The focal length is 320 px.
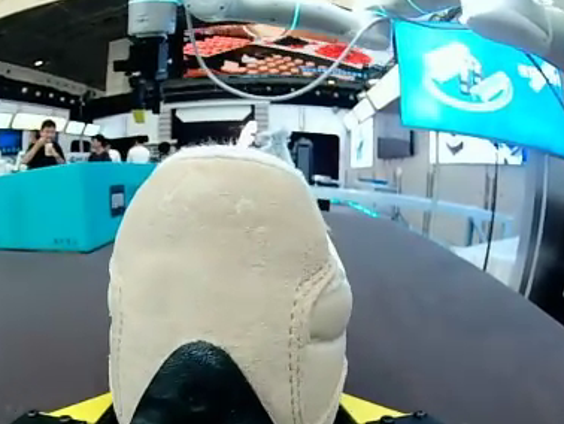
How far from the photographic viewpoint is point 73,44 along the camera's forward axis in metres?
5.436

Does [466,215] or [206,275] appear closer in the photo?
[206,275]

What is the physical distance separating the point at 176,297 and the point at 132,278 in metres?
0.012

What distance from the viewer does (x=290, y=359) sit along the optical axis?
0.063 metres

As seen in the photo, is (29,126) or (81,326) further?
(29,126)

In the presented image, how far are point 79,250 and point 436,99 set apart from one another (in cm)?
166.2

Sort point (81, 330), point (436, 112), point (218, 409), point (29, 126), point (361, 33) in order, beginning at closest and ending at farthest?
point (218, 409) → point (81, 330) → point (361, 33) → point (436, 112) → point (29, 126)

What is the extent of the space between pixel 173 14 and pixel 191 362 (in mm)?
674

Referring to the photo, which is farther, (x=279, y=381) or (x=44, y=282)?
(x=44, y=282)

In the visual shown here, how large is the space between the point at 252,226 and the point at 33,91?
334.09 inches

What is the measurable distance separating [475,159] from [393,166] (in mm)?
2500

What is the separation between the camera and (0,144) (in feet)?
15.725

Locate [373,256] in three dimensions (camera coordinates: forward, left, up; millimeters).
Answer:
(491, -149, -65)

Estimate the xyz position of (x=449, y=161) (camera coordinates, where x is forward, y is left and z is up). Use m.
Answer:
(4.095, -2.432, 0.820)

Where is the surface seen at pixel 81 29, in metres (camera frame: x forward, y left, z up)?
(5.049, 3.990, 4.318)

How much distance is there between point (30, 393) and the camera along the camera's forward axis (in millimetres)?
113

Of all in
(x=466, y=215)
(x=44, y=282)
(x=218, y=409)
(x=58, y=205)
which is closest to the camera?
(x=218, y=409)

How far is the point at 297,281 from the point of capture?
0.220 ft

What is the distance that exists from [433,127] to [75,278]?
1.638m

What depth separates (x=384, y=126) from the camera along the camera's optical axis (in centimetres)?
616.3

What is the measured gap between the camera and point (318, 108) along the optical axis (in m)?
7.085

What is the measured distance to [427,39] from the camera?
140.0cm

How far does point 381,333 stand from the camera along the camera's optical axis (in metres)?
0.233
